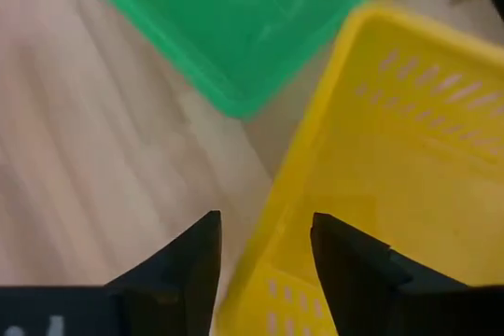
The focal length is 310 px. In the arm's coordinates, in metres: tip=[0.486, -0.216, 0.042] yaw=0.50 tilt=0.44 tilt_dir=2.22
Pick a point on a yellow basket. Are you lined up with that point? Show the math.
Yellow basket: pixel (393, 168)
Where the gripper would land: (269, 214)
Gap right in the picture: about 0.054 m
Gap up in the picture: about 0.022 m
Picture right, in the arm's axes = (cos(yaw), sin(yaw)) = (cos(0.50), sin(0.50)) = (0.878, 0.479)
Picture up, in the arm's axes = (-sin(yaw), cos(yaw)) = (-0.479, 0.878)
Move = gap right * picture right + gap up * picture up = 0.054 * (0.878, 0.479) + 0.022 * (-0.479, 0.878) = (0.037, 0.045) m
New position = tip + move = (0.486, -0.216) + (0.037, 0.045) = (0.523, -0.171) m
Distance to move = sqrt(0.037^2 + 0.045^2) = 0.058 m
Lined up (within 0.02 m)? 0.058 >= 0.02, so no
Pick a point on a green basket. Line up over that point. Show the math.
Green basket: pixel (235, 46)
Where the gripper would land: (269, 214)
Gap right in the picture: about -0.016 m
Gap up in the picture: about 0.081 m
Picture right, in the arm's axes = (cos(yaw), sin(yaw)) = (cos(0.50), sin(0.50)) = (0.878, 0.479)
Picture up, in the arm's axes = (-sin(yaw), cos(yaw)) = (-0.479, 0.878)
Move = gap right * picture right + gap up * picture up = -0.016 * (0.878, 0.479) + 0.081 * (-0.479, 0.878) = (-0.053, 0.063) m
New position = tip + move = (0.486, -0.216) + (-0.053, 0.063) = (0.433, -0.153) m
Distance to move = sqrt((-0.053)^2 + 0.063^2) = 0.082 m
Lined up already (within 0.02 m)? 0.082 >= 0.02, so no
